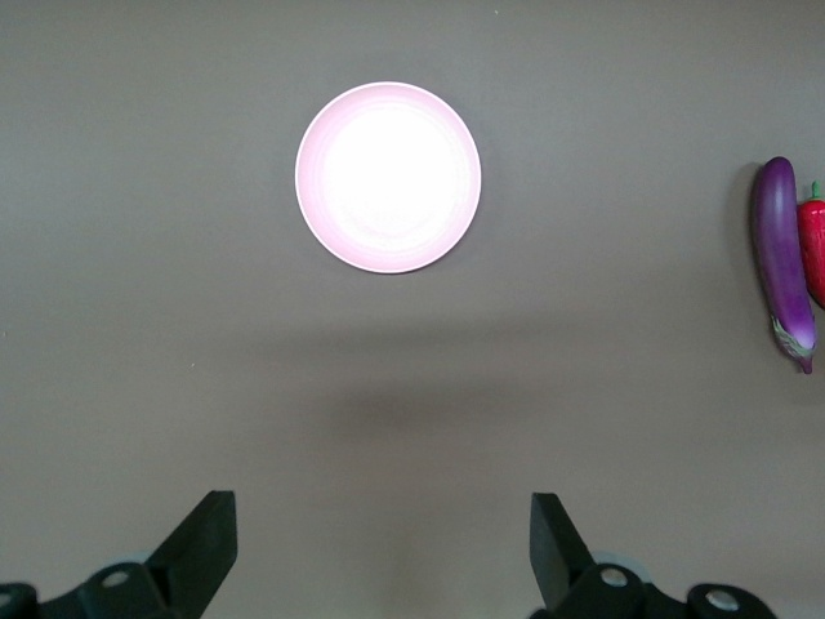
How much farther forward along the gripper's axis is the pink plate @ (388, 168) than the fingertips? Round it. Answer in a sentence. Answer: I'd say 40 centimeters.
Determine the vertical component, in the gripper camera image, of the pink plate's offset from the gripper's pointing line. Round it. Tell me briefly. Answer: Looks like 19 centimeters up.
